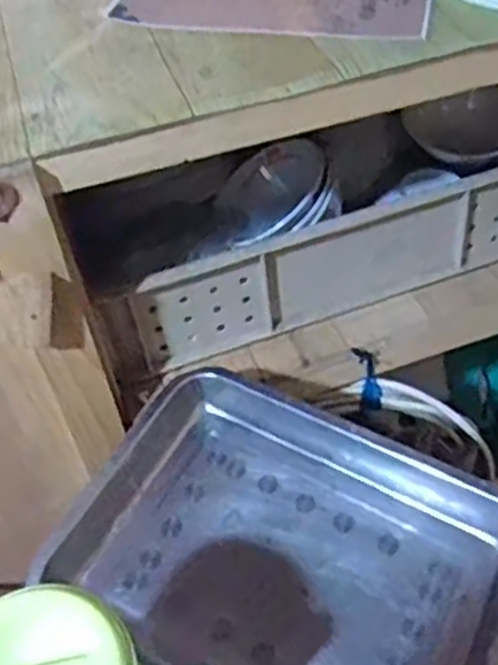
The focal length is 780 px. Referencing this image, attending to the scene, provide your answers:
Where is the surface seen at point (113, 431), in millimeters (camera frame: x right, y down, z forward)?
(-134, 95, 793)

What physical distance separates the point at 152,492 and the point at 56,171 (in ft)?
0.97

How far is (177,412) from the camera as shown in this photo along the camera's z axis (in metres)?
0.75

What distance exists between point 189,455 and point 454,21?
0.47 metres

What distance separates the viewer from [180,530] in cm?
70.0

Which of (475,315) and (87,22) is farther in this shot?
(475,315)

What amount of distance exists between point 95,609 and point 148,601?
226mm

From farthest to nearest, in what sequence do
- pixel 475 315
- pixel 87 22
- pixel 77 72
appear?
pixel 475 315 → pixel 87 22 → pixel 77 72

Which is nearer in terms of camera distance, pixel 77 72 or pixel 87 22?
pixel 77 72

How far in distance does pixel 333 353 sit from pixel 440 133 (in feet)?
1.31

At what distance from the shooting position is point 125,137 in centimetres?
59.2

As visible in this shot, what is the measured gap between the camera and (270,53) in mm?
666

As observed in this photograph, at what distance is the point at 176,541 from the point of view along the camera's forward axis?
0.69 m

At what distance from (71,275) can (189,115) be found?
0.17 metres

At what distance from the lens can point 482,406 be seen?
134.7 centimetres

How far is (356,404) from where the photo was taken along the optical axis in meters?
0.92

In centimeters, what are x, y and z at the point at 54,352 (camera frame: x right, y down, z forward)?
(-17.0, 1.5, 69.9)

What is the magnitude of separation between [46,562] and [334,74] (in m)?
0.46

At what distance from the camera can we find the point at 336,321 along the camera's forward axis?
855 mm

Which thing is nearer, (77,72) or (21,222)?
(21,222)

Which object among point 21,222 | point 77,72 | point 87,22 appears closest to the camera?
point 21,222

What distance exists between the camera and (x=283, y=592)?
0.65 m

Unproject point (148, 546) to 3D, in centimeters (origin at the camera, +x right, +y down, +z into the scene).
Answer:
(-8.4, 17.8, 69.2)
